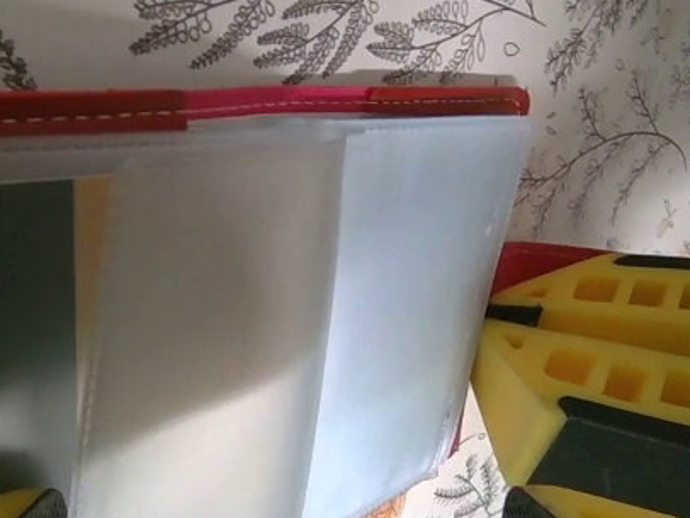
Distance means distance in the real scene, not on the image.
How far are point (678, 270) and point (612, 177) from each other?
0.196ft

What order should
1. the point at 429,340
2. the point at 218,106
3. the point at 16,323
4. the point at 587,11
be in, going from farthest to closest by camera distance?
the point at 587,11 → the point at 429,340 → the point at 218,106 → the point at 16,323

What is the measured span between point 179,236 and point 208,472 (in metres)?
0.043

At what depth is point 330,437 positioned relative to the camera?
5.56 inches

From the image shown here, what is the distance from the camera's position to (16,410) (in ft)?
0.267

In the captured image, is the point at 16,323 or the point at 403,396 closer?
the point at 16,323

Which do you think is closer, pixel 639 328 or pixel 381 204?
pixel 381 204

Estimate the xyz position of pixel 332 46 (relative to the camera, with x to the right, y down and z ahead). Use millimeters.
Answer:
(-2, -37, 118)

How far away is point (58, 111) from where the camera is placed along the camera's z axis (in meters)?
0.083

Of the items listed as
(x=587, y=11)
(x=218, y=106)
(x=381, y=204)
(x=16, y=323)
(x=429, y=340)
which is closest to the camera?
(x=16, y=323)

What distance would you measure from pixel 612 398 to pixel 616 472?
0.053 ft

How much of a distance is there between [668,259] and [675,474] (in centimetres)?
6.3

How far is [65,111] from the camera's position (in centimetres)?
8.3

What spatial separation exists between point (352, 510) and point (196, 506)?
59mm

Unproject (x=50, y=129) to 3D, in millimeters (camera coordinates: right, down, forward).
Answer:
(-37, -16, 81)

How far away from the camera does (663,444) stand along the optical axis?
0.133 m

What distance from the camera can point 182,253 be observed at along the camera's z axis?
0.303 feet

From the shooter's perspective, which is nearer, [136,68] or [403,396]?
[136,68]

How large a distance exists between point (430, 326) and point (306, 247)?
0.174 ft

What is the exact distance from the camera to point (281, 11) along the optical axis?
0.353 feet

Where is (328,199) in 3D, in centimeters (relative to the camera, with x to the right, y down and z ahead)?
(-0.3, -1.0, 11.4)

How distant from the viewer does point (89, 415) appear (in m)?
0.089

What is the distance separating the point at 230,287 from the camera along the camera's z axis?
0.330ft
